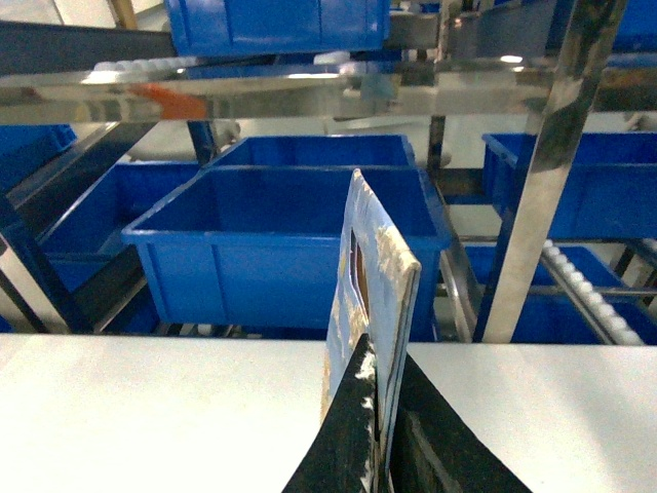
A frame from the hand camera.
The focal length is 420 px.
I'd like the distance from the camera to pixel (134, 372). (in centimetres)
55.4
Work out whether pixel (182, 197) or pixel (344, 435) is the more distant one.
pixel (182, 197)
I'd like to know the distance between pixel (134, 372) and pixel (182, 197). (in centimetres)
34.2
